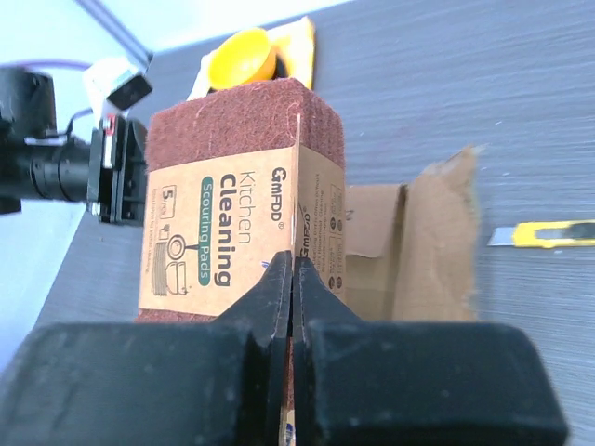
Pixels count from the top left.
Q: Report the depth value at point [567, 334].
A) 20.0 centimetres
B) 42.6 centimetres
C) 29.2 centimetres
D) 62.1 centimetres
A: C) 29.2 centimetres
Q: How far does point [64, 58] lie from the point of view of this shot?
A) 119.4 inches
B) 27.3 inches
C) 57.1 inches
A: B) 27.3 inches
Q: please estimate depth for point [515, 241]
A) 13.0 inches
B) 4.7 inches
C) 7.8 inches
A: A) 13.0 inches
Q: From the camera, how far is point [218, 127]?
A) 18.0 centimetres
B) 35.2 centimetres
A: A) 18.0 centimetres
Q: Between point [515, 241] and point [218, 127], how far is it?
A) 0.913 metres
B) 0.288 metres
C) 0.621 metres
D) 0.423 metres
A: B) 0.288 metres
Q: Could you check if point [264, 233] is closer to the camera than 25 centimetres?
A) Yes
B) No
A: A) Yes
